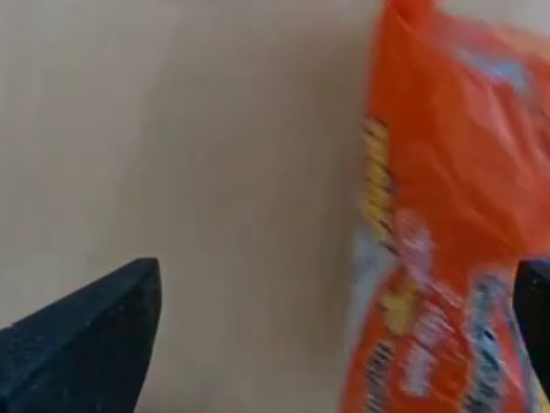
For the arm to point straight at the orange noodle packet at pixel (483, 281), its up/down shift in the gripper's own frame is 0.7 centimetres down.
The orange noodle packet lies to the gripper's right.
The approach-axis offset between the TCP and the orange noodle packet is 1.2 centimetres.
